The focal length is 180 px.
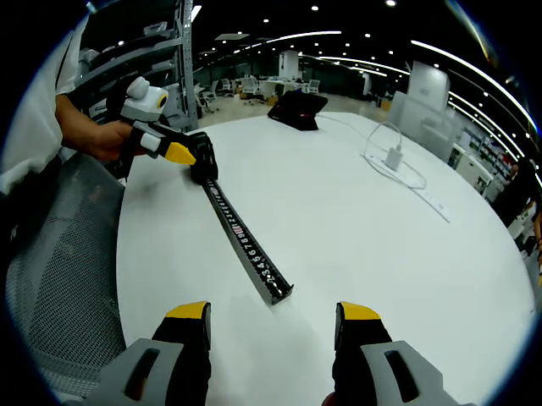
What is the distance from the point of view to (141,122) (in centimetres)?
20.3

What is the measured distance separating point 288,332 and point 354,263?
11.6 cm

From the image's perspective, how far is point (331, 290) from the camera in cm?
17.9

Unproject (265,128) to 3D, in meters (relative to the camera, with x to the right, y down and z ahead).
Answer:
(-0.026, -0.274, 0.518)

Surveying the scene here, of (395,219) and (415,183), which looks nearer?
(395,219)

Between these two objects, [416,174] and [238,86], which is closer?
[416,174]

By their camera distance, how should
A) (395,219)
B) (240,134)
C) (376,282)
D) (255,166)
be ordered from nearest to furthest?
(376,282) → (395,219) → (255,166) → (240,134)

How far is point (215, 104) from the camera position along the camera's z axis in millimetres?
3645

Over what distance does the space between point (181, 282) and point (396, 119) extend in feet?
3.996

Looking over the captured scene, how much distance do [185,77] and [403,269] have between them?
1.122 m

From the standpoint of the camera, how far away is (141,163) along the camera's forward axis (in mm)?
380

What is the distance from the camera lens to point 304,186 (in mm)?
306

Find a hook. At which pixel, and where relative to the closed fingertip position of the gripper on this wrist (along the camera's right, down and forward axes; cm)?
(279, 293), offset (0.2, 1.3, 3.4)

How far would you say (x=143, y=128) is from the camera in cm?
19.6

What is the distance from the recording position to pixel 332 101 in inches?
147.09

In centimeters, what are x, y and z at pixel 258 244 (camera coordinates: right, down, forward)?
(-1.7, 3.3, 20.4)

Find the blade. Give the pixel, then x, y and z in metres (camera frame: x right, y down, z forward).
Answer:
[246,245], at (-0.032, 0.035, 0.203)

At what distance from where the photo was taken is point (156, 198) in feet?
0.894

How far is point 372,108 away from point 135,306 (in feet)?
18.701
